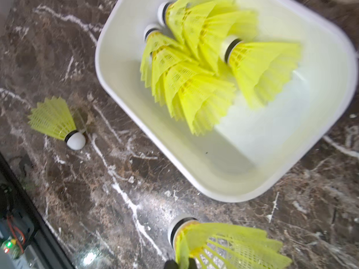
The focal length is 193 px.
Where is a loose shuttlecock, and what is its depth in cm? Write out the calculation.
Pixel: (57, 122)
Endpoints: (52, 137), (68, 107)
Apparent span = √((68 - 52)² + (137 - 107)²) = 34 px
Actual span ≈ 5.2 cm
Depth = focal length · actual span / apparent span = 193 · 5.2 / 34 = 29.5 cm
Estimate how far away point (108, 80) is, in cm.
23.1
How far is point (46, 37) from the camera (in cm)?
36.3
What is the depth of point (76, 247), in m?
0.34
